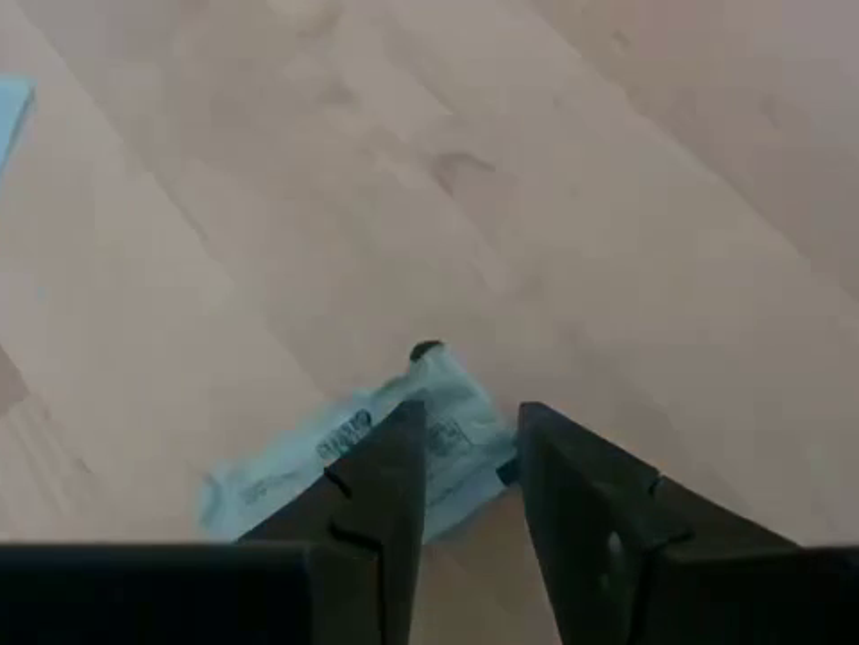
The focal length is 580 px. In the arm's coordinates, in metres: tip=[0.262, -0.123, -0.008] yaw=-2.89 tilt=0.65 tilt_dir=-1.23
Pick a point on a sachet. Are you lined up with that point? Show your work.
Sachet: at (462, 430)
Spot straight below the gripper: (468, 426)
Gap right in the picture ≈ -0.001 m
Gap up in the picture ≈ -0.002 m
Picture right, in the arm's axes = (cos(yaw), sin(yaw)) = (cos(-2.89), sin(-2.89)) = (-0.969, -0.249)
Picture up, in the arm's axes = (-sin(yaw), cos(yaw)) = (0.249, -0.969)
Move = gap right × picture right + gap up × picture up = -0.001 × (-0.969, -0.249) + (-0.002) × (0.249, -0.969) = (0.000, 0.002) m
Goal = tip + move = (0.262, -0.123) + (0.000, 0.002) = (0.262, -0.121) m
Length of the move = √(0.000² + 0.002²) = 0.002 m
Lined up (within 0.02 m)? 0.002 < 0.02, so yes
